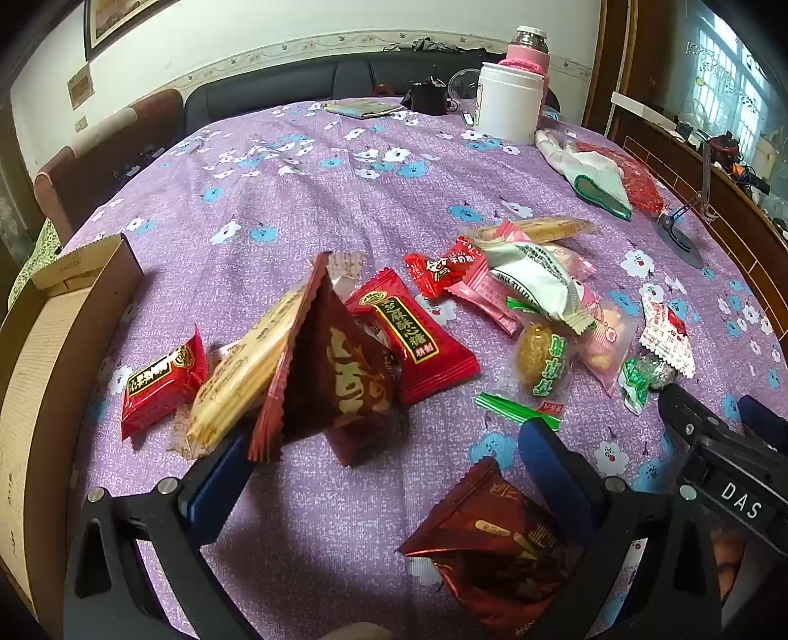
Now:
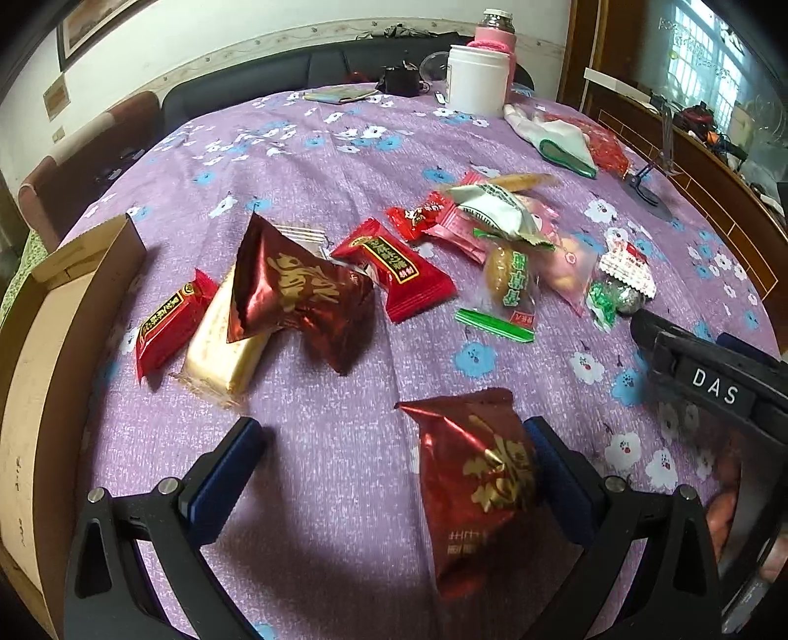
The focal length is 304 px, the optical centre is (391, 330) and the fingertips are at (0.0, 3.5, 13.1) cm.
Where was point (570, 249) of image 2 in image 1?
[610, 324]
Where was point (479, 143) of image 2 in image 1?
[510, 174]
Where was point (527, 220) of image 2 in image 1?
[571, 295]
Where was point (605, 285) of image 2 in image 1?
[639, 360]
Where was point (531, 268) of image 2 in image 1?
[568, 352]
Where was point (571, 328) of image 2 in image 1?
[600, 412]
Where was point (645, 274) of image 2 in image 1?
[686, 351]
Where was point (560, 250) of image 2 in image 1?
[600, 326]
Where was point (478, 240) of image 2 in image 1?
[511, 310]
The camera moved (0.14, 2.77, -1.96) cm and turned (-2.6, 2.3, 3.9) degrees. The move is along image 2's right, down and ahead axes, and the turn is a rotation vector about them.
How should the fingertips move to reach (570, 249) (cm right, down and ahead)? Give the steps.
Match in image 1: (610, 324)
Lens distortion: too large to triangulate
Depth by eye ≈ 13.5 cm
Right of the camera ≈ 9.3 cm
Down from the camera ≈ -4.2 cm
Offset = (right, down, depth) − fingertips = (9.3, -4.2, 13.5) − (0.0, 3.5, 13.1) = (9.3, -7.7, 0.4) cm
Between the fingers? no
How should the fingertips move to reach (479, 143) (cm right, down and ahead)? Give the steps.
Match in image 1: (510, 174)
Lens distortion: too large to triangulate
Depth by eye ≈ 24.8 cm
Right of the camera ≈ 8.6 cm
Down from the camera ≈ -18.5 cm
Offset = (right, down, depth) − fingertips = (8.6, -18.5, 24.8) − (0.0, 3.5, 13.1) = (8.6, -22.0, 11.7) cm
Between the fingers? no
